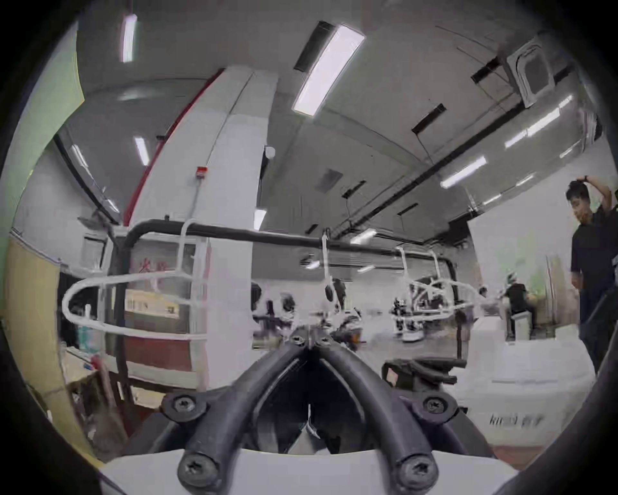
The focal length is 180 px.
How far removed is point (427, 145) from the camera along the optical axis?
9.318ft

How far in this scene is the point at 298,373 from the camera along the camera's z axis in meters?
0.076

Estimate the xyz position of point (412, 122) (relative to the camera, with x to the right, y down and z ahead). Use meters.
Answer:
(1.895, -2.323, 2.514)

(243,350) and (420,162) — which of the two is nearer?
(243,350)

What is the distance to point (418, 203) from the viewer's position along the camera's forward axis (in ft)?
14.097

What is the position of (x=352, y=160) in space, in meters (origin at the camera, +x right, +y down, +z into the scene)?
(0.909, -1.834, 3.510)

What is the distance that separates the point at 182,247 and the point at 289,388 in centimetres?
111.2

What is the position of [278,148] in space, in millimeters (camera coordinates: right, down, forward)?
(-617, -2025, 3354)

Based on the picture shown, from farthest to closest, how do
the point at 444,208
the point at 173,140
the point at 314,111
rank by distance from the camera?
1. the point at 444,208
2. the point at 314,111
3. the point at 173,140

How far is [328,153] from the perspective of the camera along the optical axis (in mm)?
3415

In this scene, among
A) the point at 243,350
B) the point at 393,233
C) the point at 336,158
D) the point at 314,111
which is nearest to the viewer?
the point at 243,350

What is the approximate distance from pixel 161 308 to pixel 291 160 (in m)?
3.653

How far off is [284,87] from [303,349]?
11.258ft

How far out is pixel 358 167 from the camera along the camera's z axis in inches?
143.63

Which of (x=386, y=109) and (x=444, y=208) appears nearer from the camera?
(x=386, y=109)

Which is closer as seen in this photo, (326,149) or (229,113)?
(229,113)

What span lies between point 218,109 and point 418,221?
18.520 ft

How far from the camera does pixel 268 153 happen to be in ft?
6.011

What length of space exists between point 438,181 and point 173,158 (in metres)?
4.968

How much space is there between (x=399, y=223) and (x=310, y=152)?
11.366ft

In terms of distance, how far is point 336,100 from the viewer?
2433 millimetres

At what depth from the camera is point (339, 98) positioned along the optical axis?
7.823 feet

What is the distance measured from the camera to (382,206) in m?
4.565
